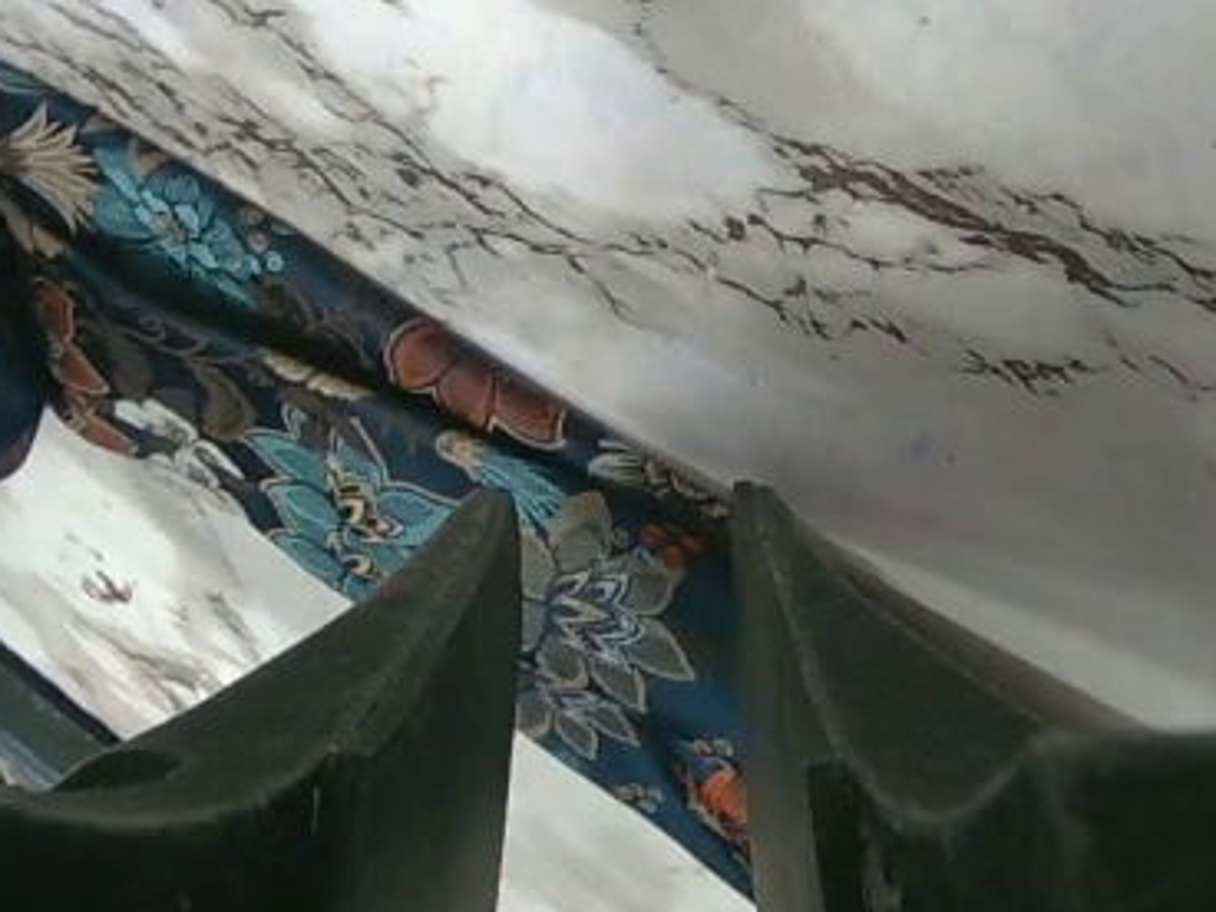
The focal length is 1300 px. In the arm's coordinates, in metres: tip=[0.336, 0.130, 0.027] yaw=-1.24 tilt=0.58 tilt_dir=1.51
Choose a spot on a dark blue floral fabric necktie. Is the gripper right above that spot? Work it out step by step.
Dark blue floral fabric necktie: at (193, 335)
Going straight down, the gripper lands at: (681, 445)
Gap right in the image ≈ -0.075 m
Gap up in the image ≈ -0.005 m (measured parallel to the ground, though from here the point appears above the landing spot)
Image right, in the arm's axes = (cos(yaw), sin(yaw)) = (cos(-1.24), sin(-1.24)) = (0.325, -0.946)
Image up, in the arm's axes = (-sin(yaw), cos(yaw)) = (0.946, 0.325)
Move = gap right × image right + gap up × image up = -0.075 × (0.325, -0.946) + (-0.005) × (0.946, 0.325) = (-0.029, 0.069) m
Goal = tip + move = (0.336, 0.130) + (-0.029, 0.069) = (0.307, 0.199) m
Length of the move = √((-0.029)² + 0.069²) = 0.075 m
Lined up (within 0.02 m)? 0.075 ≥ 0.02, so no
